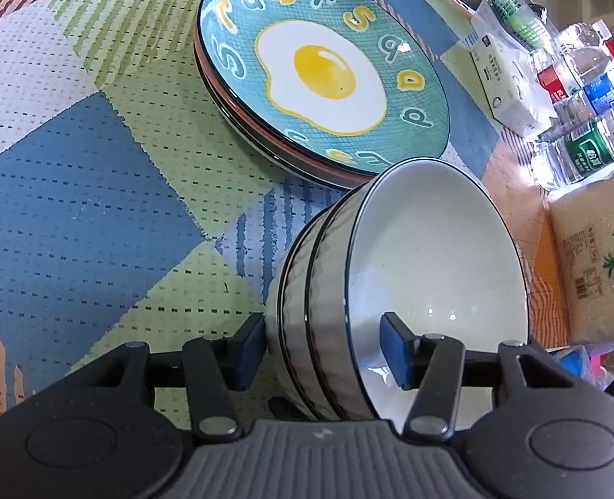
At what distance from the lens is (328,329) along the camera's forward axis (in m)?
0.109

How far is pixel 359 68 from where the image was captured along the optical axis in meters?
0.255

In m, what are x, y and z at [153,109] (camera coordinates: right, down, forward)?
(-0.094, -0.084, 0.192)

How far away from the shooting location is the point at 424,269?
0.167m

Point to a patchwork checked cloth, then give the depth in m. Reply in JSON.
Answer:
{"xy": [52, 211], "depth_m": 0.150}

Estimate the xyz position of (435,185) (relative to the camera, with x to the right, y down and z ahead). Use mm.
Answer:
(57, -28, 151)

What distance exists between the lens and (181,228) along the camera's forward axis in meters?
0.183

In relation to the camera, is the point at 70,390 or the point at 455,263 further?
the point at 455,263

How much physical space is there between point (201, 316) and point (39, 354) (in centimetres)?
8.7

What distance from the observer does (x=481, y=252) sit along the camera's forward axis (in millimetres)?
157

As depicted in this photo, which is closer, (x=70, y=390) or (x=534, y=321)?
(x=70, y=390)

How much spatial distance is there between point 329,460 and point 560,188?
0.491 metres

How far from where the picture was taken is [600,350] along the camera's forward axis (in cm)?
32.7

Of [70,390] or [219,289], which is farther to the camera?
[219,289]

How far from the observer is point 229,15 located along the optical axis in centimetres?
20.0

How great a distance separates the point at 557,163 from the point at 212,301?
445mm

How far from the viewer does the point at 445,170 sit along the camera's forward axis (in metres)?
0.147

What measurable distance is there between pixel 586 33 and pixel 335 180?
20.34 inches
